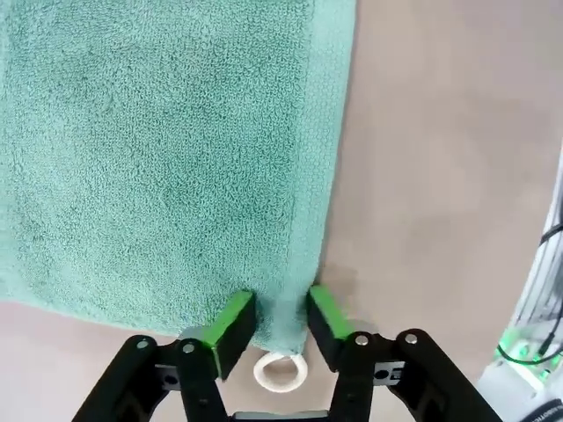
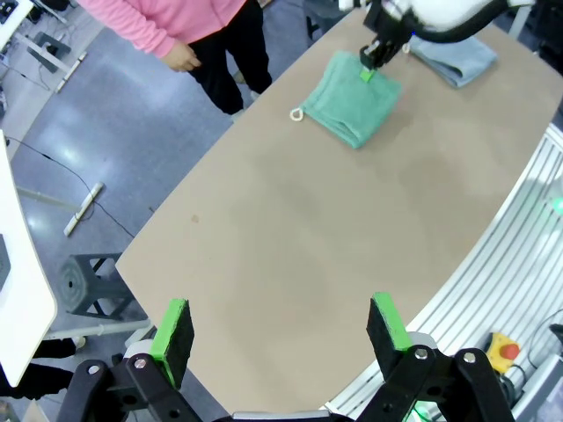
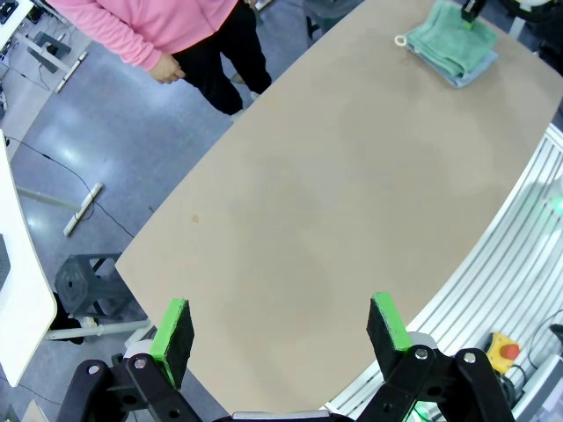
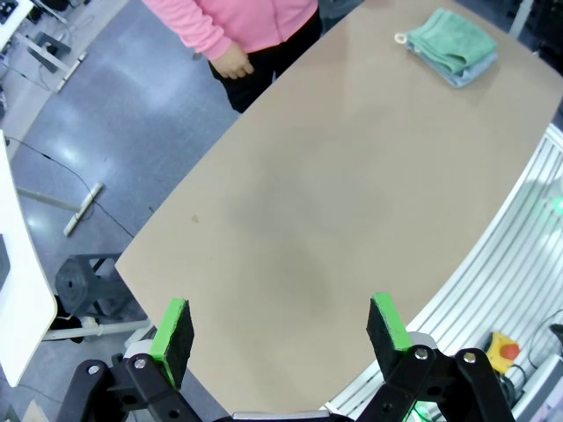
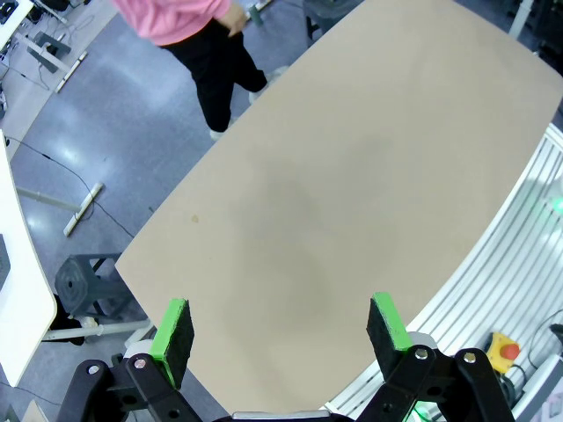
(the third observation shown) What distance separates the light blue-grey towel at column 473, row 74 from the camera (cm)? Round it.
60
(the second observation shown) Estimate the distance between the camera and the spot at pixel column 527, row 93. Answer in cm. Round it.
58
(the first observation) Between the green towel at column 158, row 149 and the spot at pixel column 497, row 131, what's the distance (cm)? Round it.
16
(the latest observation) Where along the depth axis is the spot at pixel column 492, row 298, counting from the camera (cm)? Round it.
64
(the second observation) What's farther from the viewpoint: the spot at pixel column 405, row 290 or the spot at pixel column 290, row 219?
spot at pixel column 290, row 219
